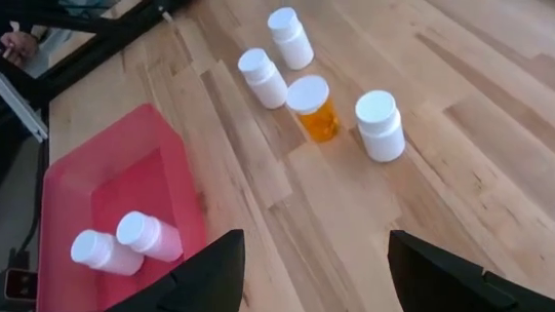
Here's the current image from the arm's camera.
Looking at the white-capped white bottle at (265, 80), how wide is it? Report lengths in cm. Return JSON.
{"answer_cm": 3.8}
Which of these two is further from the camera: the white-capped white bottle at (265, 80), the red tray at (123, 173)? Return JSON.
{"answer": "red tray"}
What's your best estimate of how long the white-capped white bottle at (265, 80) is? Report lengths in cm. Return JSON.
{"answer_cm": 7.7}
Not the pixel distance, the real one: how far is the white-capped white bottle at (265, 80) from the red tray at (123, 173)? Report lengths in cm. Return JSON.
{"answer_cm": 26.5}
